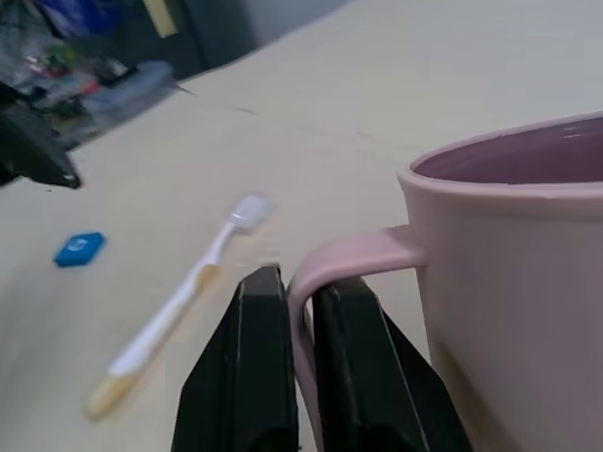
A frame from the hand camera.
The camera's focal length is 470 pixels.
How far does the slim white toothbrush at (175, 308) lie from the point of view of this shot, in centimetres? Around 27.5 centimetres.
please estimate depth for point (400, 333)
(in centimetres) Around 7.4 centimetres.
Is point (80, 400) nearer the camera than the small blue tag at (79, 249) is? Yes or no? Yes.
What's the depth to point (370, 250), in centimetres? Around 8.4 centimetres.
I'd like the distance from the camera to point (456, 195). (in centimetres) Around 7.0 centimetres.
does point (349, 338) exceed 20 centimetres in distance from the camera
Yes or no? No.
